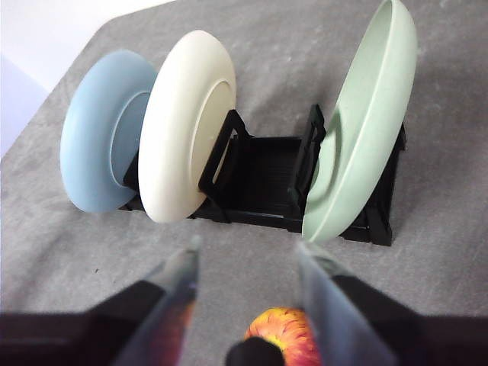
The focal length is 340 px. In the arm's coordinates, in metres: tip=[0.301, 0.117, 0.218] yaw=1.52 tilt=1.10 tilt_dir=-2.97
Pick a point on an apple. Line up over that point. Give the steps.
Apple: at (285, 335)
Going straight down, the gripper lands at: (346, 360)
Error right in the image ≈ -0.032 m
Error up in the image ≈ 0.006 m
Image right, in the arm's axes = (cos(yaw), sin(yaw)) = (cos(1.52), sin(1.52)) = (0.051, 0.999)
Image up, in the arm's axes = (-sin(yaw), cos(yaw)) = (-0.999, 0.051)
Move = error right * image right + error up * image up = -0.032 * (0.051, 0.999) + 0.006 * (-0.999, 0.051) = (-0.008, -0.032) m
Goal = tip + move = (0.301, 0.117) + (-0.008, -0.032) = (0.293, 0.085) m
Length of the move = sqrt((-0.008)^2 + (-0.032)^2) = 0.033 m
Lined up before the move (within 0.02 m)? 0.033 >= 0.02, so no
